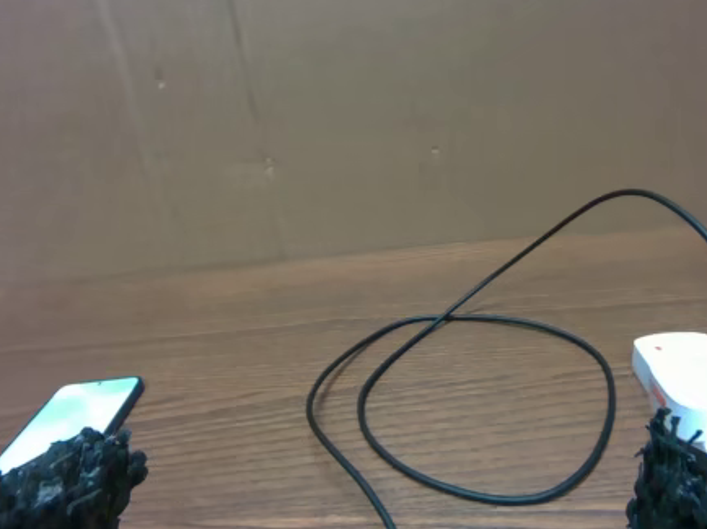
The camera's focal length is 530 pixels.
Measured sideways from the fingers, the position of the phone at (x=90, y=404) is 24.2 centimetres left.
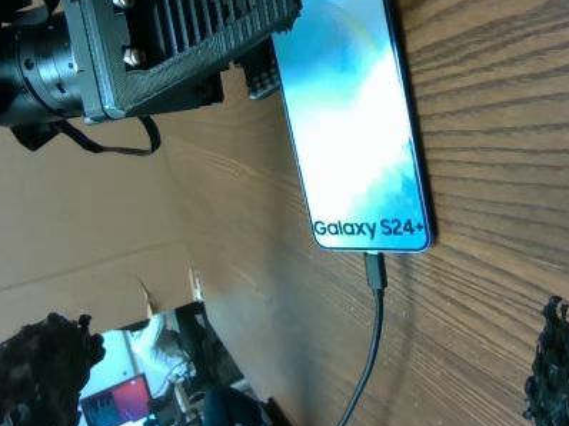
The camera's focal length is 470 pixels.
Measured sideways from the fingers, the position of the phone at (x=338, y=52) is 1.1 centimetres right.
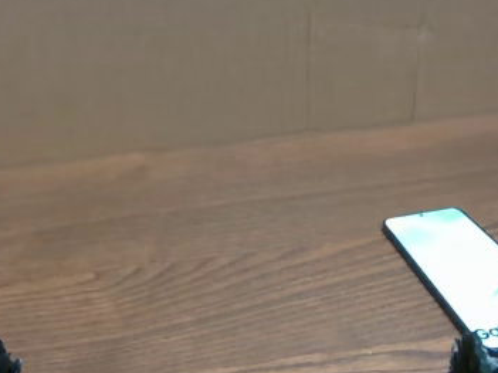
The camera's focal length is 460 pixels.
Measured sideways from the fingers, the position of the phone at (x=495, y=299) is 18.3 centimetres right.
